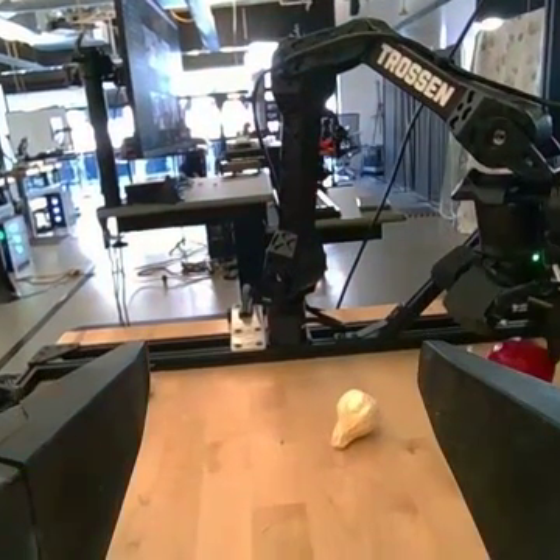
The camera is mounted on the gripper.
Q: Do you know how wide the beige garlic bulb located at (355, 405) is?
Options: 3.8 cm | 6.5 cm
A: 3.8 cm
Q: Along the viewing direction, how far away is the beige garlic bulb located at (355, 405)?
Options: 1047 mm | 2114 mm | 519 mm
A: 519 mm
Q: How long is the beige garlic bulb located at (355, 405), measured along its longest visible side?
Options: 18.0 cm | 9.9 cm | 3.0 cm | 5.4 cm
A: 5.4 cm
